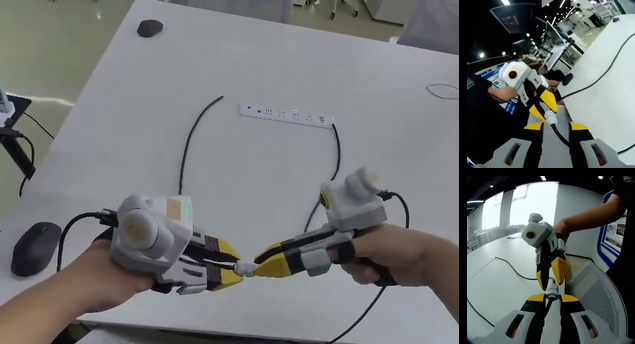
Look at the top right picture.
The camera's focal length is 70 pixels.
Prompt: Camera-to-gland @ [550, 118] range? (in millimetres)
Response: 123 mm

Prompt: Pixel [589, 39] further away than pixel [490, 75]?
Response: yes

Prompt: Which is nearer to the camera, would you say: pixel [614, 78] or pixel [581, 103]?
Response: pixel [614, 78]

Prompt: Can you tell if pixel [609, 116] is closer to the camera than pixel [530, 46]?
Response: yes

Prompt: I'm wondering how far the gland @ [550, 118] is from pixel [490, 75]. (in millimetres)
Response: 2526 mm

